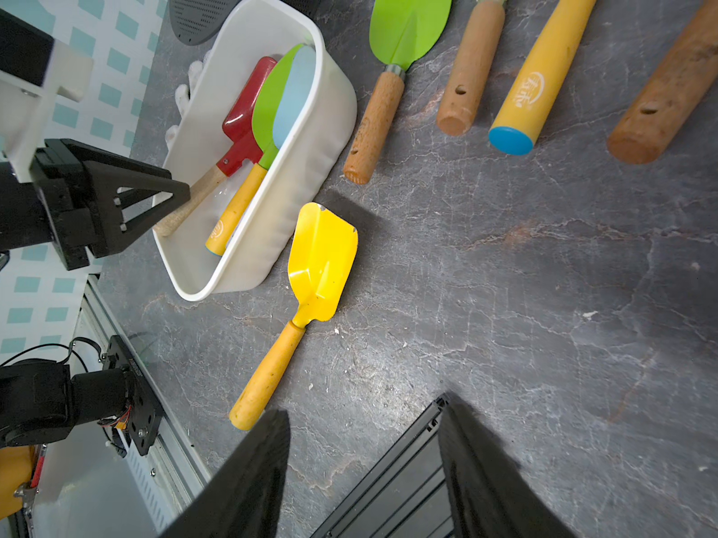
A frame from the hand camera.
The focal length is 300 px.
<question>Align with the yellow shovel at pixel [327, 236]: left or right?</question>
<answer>Left, no doubt.</answer>
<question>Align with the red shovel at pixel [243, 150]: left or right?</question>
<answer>Left, no doubt.</answer>
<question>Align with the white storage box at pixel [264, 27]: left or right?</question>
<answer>Left, no doubt.</answer>
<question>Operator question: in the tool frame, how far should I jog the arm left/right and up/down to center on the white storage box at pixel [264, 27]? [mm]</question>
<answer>Move the gripper 96 mm left and 144 mm up.</answer>
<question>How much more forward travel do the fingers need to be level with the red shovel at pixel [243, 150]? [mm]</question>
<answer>I'd say 283 mm.</answer>
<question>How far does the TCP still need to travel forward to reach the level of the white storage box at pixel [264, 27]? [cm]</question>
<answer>About 27.8 cm.</answer>
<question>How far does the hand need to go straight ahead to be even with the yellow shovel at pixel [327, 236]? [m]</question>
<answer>About 0.173 m along the axis.</answer>
